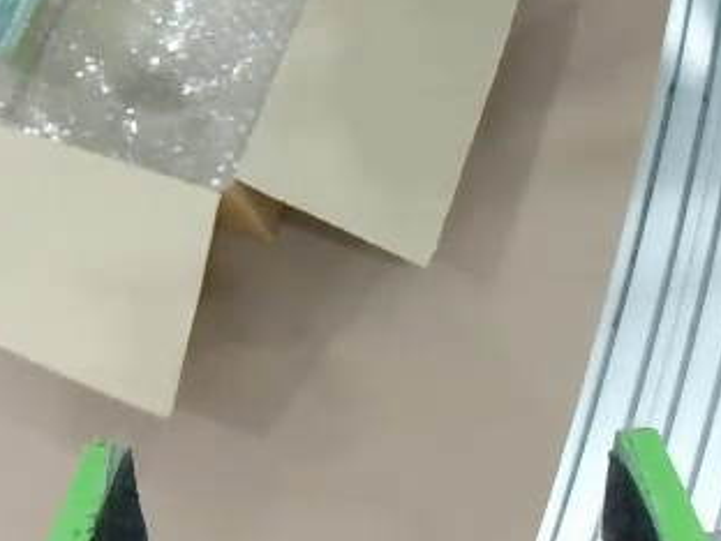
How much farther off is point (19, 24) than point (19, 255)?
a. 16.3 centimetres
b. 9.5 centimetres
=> b.
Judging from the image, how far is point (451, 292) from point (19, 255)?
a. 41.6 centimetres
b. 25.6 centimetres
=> b.
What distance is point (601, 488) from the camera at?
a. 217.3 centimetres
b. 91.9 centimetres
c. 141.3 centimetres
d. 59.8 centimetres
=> d.
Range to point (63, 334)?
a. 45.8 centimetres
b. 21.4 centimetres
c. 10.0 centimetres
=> a.
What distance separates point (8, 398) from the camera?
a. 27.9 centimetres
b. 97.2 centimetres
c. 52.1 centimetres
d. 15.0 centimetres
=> c.
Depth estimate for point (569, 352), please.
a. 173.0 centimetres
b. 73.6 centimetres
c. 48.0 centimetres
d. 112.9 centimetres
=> c.
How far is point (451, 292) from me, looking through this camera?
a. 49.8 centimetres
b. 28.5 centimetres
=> a.
